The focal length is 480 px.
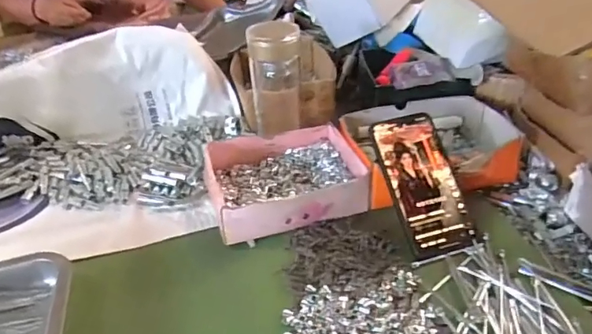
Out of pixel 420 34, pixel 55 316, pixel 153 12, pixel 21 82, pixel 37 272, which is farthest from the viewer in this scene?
pixel 153 12

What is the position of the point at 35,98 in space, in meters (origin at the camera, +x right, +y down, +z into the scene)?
(-0.367, -0.096, 0.668)

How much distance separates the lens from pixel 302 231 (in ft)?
1.738

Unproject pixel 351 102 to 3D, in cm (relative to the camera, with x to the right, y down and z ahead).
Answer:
(9.6, -11.3, 82.4)

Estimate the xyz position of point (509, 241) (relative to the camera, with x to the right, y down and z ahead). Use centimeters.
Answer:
(22.5, 7.8, 50.1)

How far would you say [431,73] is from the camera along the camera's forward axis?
25.24 inches

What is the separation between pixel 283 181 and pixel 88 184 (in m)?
0.264

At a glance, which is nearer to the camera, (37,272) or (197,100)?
(37,272)

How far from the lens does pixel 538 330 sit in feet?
1.333

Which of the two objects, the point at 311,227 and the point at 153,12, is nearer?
the point at 311,227

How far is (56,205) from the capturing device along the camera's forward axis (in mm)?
620

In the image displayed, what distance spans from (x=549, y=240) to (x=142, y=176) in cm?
49.4

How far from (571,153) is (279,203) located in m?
0.341

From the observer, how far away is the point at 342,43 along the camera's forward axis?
0.796 metres

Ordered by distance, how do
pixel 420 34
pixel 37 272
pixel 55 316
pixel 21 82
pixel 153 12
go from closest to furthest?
1. pixel 55 316
2. pixel 37 272
3. pixel 21 82
4. pixel 420 34
5. pixel 153 12

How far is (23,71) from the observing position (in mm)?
635

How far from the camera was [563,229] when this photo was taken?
50.9cm

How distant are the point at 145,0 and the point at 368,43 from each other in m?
0.832

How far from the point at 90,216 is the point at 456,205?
1.444 feet

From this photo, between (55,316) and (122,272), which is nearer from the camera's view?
(55,316)

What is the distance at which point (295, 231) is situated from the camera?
0.538 metres

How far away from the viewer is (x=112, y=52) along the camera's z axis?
71.7cm

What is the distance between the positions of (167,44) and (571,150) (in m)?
0.573
